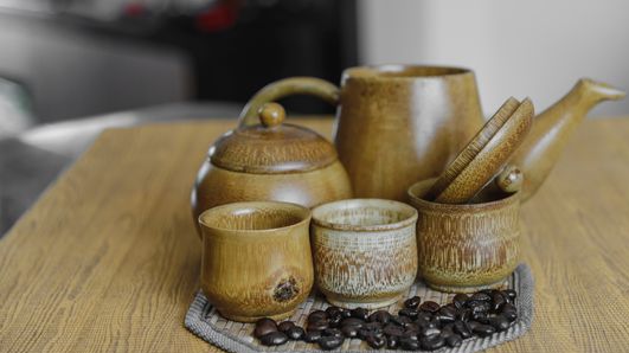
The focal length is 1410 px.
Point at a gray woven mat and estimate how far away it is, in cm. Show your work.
Pixel: (353, 347)
Opposite edges: (185, 326), (531, 321)
Size in the image = √((531 - 185)² + (326 - 321)²) = 346 px
True size ≈ 16.2 cm
Depth = focal length × true size / size in the image = 1410 × 16.2 / 346 = 66.0 cm
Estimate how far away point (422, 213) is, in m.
0.71
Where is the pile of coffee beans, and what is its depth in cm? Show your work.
Pixel: (400, 325)
Opposite edges: (254, 334), (514, 313)
Size in the image = √((514 - 254)² + (334 - 313)²) = 261 px
True size ≈ 12.4 cm
Depth = focal length × true size / size in the image = 1410 × 12.4 / 261 = 67.0 cm
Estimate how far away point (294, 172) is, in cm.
73.2
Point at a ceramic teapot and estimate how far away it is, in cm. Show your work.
Pixel: (427, 126)
Opposite edges: (242, 115), (618, 97)
Size in the image = √((618 - 242)² + (115 - 97)²) = 376 px
True size ≈ 20.8 cm
Depth = focal length × true size / size in the image = 1410 × 20.8 / 376 = 78.0 cm
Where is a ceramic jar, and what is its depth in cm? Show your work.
Pixel: (270, 166)
Opposite edges: (199, 171), (339, 161)
Size in the image = √((339 - 199)² + (171 - 161)²) = 140 px
True size ≈ 7.3 cm
Depth = focal length × true size / size in the image = 1410 × 7.3 / 140 = 73.5 cm
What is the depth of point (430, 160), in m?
0.77
